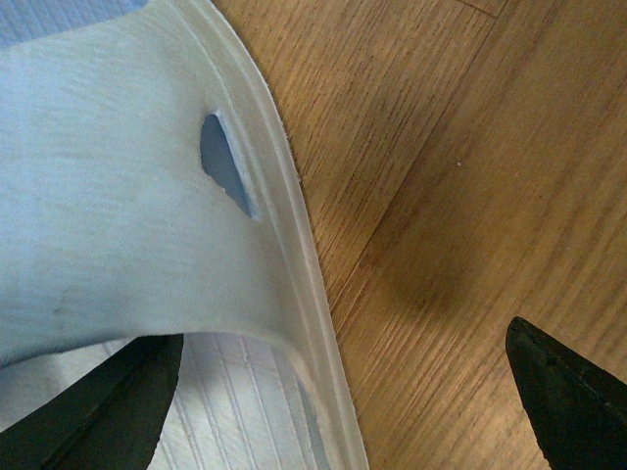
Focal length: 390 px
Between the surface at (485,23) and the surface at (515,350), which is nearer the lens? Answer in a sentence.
The surface at (515,350) is in front.
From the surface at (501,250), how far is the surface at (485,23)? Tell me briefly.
About 71mm, straight-line.
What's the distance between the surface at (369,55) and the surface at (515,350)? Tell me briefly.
~95mm
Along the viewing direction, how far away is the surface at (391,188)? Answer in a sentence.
It's roughly 125mm from the lens.
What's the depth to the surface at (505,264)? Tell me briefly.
126mm.
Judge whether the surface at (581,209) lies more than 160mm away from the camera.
no
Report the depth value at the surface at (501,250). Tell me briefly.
Roughly 125mm from the viewpoint.
